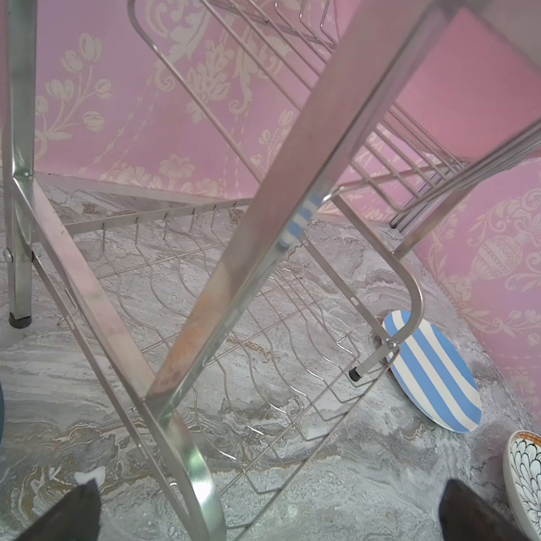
So in this frame, is the dish rack at [240, 347] off to the right or the left of the gripper?
Answer:
Left
Hey, if I nudge the gripper 20 centimeters forward, are the fingertips going to end up past the dish rack at [240, 347]? (Y/N)
Answer:
N
